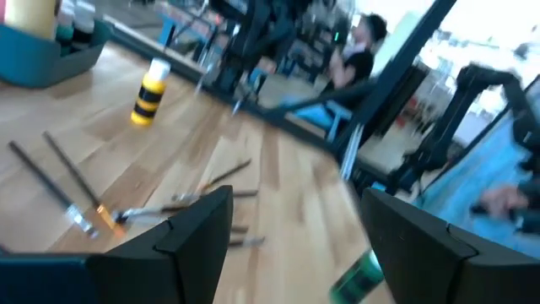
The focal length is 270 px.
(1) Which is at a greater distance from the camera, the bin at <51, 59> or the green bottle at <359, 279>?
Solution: the bin
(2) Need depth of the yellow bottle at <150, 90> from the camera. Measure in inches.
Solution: about 16.1 inches
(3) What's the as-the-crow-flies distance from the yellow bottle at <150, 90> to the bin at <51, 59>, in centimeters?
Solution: about 12.4 centimeters
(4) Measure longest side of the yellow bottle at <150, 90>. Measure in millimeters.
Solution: about 107 millimeters
